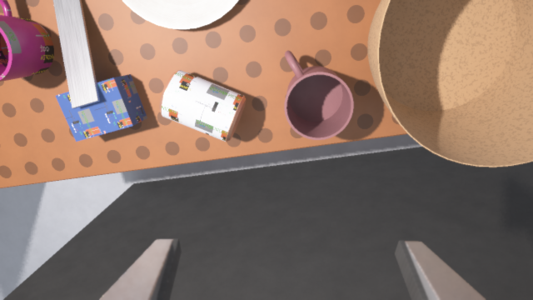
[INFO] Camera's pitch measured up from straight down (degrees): 18°
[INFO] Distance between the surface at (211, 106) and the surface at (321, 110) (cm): 17.2 cm
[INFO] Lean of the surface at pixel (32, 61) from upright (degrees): 2°
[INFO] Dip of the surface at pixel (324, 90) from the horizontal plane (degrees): 0°
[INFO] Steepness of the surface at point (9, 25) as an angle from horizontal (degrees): 89°
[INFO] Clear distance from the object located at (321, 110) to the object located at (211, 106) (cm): 6.0 cm
